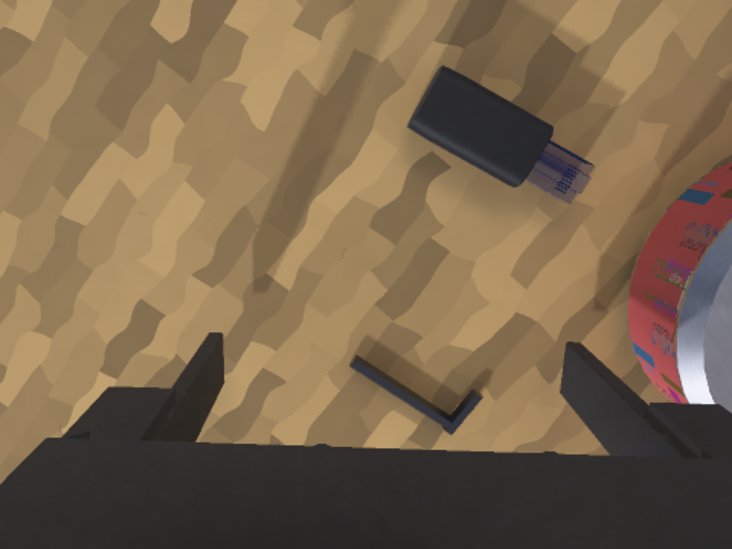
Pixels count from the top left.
Operator: What is the range offset of the hex key at [417, 400] behind the plug at [496, 136]?
Robot: 2.8cm
Operator: distance from camera to the spot at [237, 151]?
Robot: 16.3cm
Operator: Determine the distance from the hex key at [417, 400] to the plug at [496, 136].
Robot: 8.2cm
Operator: Is the gap between the camera and the spot at [138, 235] smaller than 7cm?
Robot: No
Operator: Not the pixel distance, the real one: how far is the spot at [435, 168] from the spot at [389, 138]?
Robot: 1.6cm
Operator: What distance is the spot at [435, 168] from the camera at?
Robot: 16.5cm
Operator: Q: distance between the spot at [263, 237] and the spot at [301, 302]?
Robot: 2.3cm
